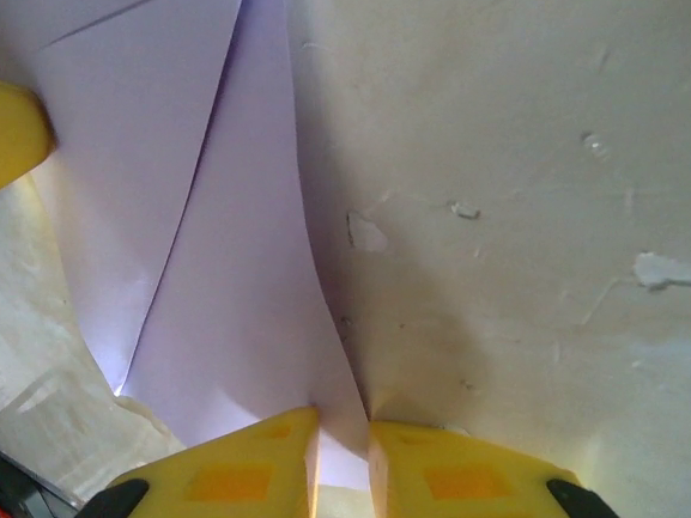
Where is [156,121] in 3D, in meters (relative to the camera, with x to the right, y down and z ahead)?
(-0.035, -0.026, 0.087)

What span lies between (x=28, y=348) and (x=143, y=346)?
0.09 metres

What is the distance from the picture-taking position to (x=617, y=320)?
2.24 inches

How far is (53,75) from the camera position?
99mm

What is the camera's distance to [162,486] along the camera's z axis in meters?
0.06

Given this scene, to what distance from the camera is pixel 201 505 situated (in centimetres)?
5.9

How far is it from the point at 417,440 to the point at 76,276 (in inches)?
4.28

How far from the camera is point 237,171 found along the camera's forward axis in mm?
81

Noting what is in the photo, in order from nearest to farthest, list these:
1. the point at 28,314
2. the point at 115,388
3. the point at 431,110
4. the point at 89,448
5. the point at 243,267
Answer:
the point at 431,110
the point at 243,267
the point at 115,388
the point at 28,314
the point at 89,448

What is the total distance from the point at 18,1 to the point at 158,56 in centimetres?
4.2

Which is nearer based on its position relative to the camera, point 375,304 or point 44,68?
point 375,304

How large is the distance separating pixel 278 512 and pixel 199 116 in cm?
6.3

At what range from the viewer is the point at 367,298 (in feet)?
0.25

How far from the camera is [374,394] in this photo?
8.6 cm

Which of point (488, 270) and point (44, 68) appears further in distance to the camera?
point (44, 68)

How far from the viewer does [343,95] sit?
0.06 m

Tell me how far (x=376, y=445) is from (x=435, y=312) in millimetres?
26

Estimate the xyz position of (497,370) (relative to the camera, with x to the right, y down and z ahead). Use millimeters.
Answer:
(22, 16, 69)

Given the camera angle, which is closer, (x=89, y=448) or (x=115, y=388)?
(x=115, y=388)

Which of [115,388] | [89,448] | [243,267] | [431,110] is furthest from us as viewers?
[89,448]

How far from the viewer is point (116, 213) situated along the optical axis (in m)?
0.11

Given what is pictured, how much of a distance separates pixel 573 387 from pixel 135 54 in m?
0.09

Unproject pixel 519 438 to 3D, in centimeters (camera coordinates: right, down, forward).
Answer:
(2.7, 2.8, 7.3)
